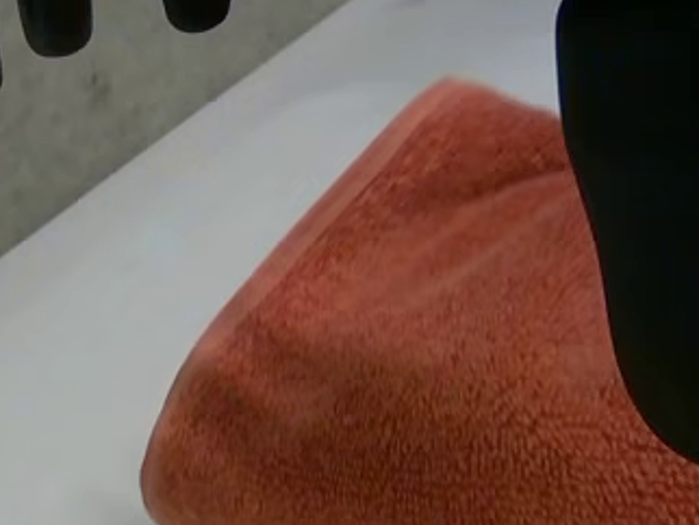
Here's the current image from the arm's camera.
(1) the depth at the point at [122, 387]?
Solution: 39.8 centimeters
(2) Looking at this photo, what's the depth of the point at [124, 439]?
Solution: 35.5 centimeters
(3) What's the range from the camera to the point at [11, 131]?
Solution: 69.9 centimeters
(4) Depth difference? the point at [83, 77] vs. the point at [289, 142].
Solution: 14.3 centimeters
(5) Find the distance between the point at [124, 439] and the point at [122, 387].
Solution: 4.8 centimeters
